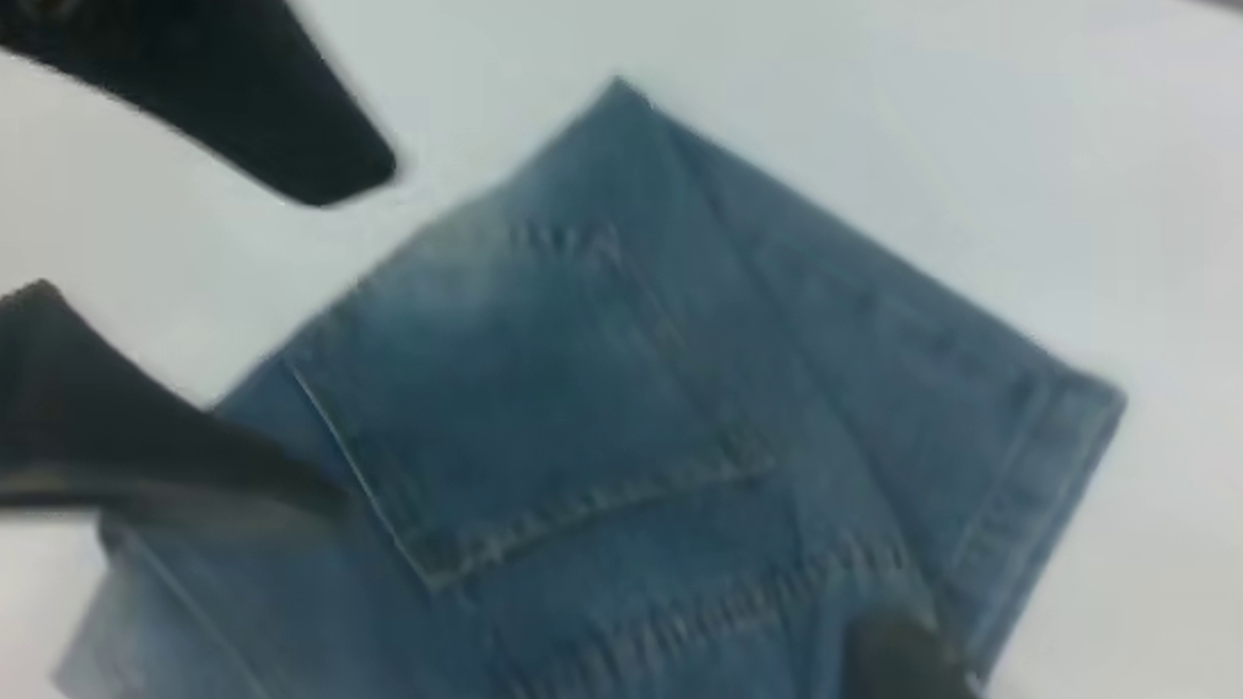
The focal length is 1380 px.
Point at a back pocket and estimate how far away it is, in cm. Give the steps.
Position in the image: (513, 395)
Opposite edges: (367, 489), (661, 312)
Size in the image = √((661 − 367)² + (489 − 312)²) = 343 px
Real size ≈ 11.8 cm
Depth = focal length × real size / size in the image = 1380 × 11.8 / 343 = 47.5 cm
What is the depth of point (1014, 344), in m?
0.453
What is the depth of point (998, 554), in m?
0.428
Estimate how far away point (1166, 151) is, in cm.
47.4
